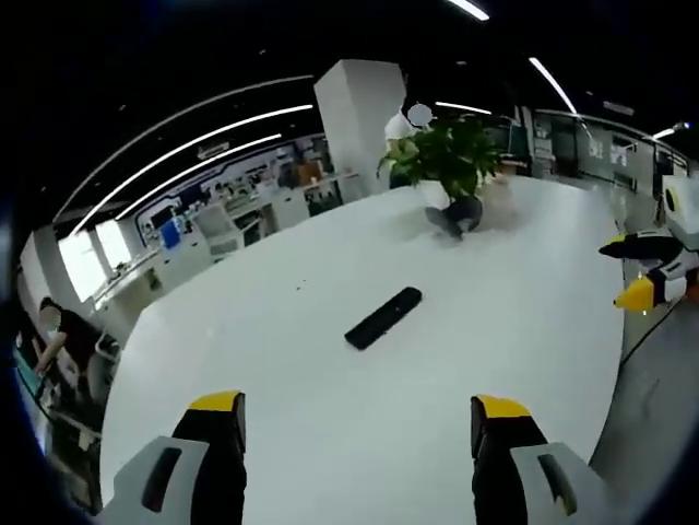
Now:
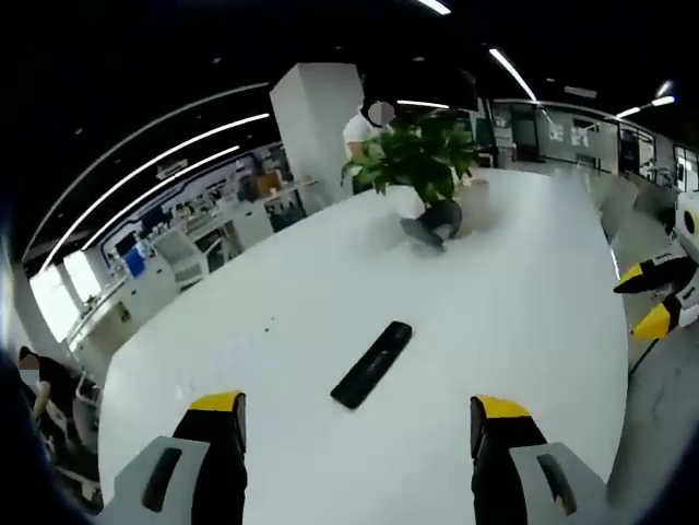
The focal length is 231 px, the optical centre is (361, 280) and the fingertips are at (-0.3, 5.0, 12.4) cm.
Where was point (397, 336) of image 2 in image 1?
[408, 299]
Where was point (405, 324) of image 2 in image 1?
[417, 290]
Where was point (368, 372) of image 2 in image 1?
[379, 323]
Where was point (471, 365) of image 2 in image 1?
[470, 339]
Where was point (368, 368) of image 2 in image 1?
[379, 320]
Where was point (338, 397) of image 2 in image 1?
[349, 339]
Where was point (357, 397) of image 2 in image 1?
[367, 340]
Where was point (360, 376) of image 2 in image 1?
[371, 326]
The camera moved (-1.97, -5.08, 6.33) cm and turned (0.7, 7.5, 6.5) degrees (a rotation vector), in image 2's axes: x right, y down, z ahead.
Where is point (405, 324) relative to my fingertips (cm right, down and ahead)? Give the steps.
In image 1: (417, 290)
Lens distortion: small
Without the rotation = (417, 290) rotated by (-0.7, -7.5, -6.5) degrees = (387, 288)
Parallax in y = 288 − 324 = -36 px
Pixels from centre = 288 − 280 = 8 px
Depth = (focal length × move down − pixels from centre × move ahead) ÷ parallax = (231 × (-5.08) − 8 × 6.33) ÷ (-36) = (-1173.48 − 50.64) ÷ (-36) = -1224.12 ÷ (-36) = 34.0 cm
Right of the camera ≈ 6.7 cm
Down from the camera ≈ 6.6 cm
From the fingertips = (right, down, depth) − fingertips = (6.7, 6.6, 34.0) − (-0.3, 5.0, 12.4) = (7.0, 1.6, 21.6) cm
Would the fingertips close on that exact spot? no
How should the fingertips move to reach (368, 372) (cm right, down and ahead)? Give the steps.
In image 1: (379, 323)
Lens distortion: too large to triangulate
Estimated depth ≈ 28.5 cm
Right of the camera ≈ 0.9 cm
Down from the camera ≈ 12.0 cm
From the fingertips = (right, down, depth) − fingertips = (0.9, 12.0, 28.5) − (-0.3, 5.0, 12.4) = (1.2, 7.0, 16.1) cm
Would the fingertips close on that exact spot? no
